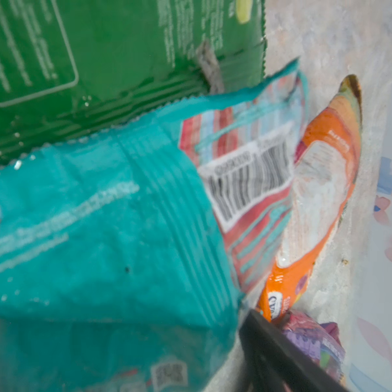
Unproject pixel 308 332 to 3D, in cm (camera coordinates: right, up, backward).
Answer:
(7.9, -9.5, -19.2)

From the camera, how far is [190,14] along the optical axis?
0.071 meters

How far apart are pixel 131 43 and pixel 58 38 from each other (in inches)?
0.77

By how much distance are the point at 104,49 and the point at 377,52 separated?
14.13 inches

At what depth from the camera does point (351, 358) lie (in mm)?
424

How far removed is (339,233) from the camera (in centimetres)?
29.9

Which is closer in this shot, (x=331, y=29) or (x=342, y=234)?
(x=331, y=29)

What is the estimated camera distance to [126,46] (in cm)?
5.8

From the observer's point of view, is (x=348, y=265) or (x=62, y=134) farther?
(x=348, y=265)

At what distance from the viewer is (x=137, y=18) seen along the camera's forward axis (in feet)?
0.191

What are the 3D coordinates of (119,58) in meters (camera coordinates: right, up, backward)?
(-0.021, 0.036, -0.057)

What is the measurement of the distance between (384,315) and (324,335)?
0.255m

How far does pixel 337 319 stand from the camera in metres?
0.324

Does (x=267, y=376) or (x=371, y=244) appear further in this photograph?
(x=371, y=244)

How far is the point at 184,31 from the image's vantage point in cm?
7.1

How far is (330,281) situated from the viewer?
0.297m

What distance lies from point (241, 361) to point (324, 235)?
0.114m
